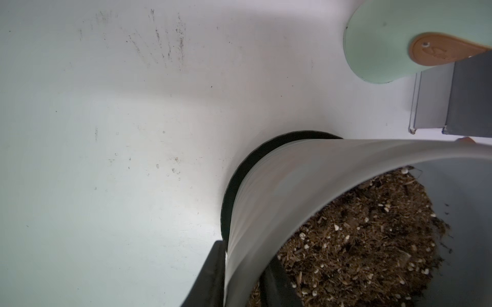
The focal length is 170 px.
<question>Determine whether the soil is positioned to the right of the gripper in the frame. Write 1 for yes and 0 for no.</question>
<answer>1</answer>
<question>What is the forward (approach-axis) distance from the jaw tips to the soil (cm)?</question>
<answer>Approx. 6.2 cm.</answer>
